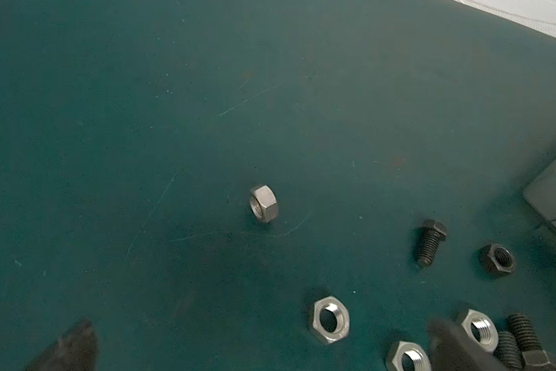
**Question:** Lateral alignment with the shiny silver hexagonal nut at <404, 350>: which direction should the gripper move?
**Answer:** Right.

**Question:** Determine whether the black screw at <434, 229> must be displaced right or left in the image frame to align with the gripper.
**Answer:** Left.

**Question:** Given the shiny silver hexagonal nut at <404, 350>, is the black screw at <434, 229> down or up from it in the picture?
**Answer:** Up.

